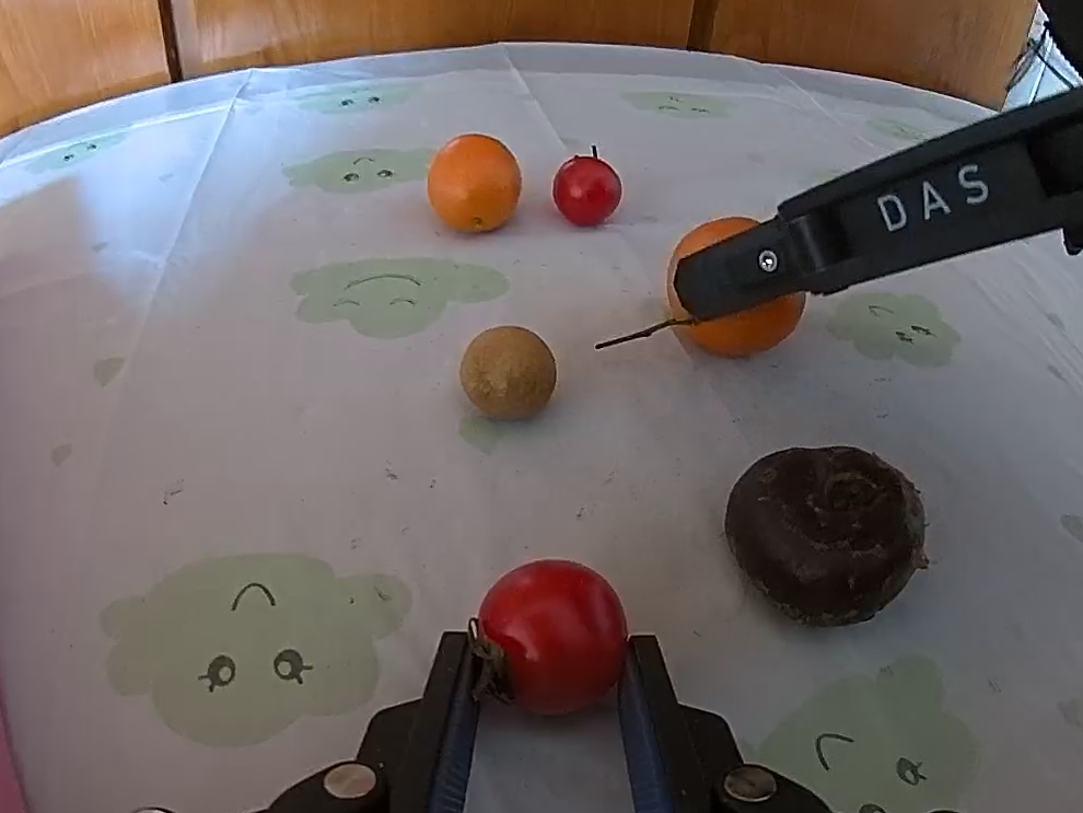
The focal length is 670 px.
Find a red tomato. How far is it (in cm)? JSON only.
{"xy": [552, 619], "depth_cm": 11.0}
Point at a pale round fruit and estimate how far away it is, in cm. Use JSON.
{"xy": [504, 368], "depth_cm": 16.1}
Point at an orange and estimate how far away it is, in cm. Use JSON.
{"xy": [474, 175], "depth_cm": 21.8}
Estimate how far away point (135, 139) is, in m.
0.287
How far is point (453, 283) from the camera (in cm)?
21.2
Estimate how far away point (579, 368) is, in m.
0.190
